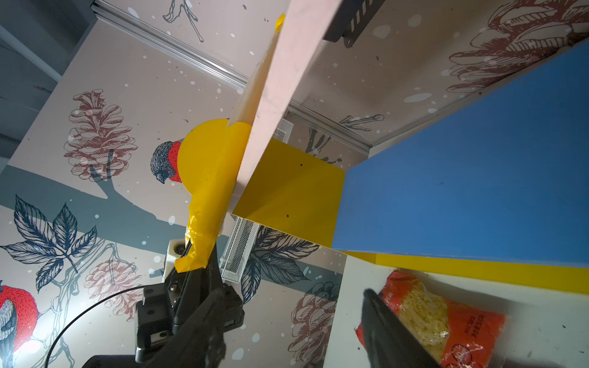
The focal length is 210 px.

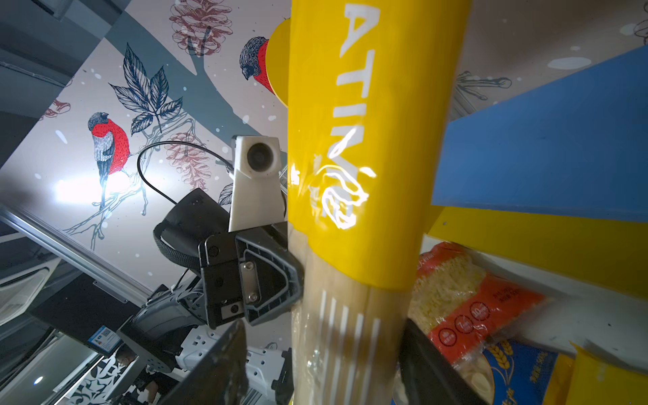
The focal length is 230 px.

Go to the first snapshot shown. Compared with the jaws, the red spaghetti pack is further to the right in the image.
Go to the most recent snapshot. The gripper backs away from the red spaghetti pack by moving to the left.
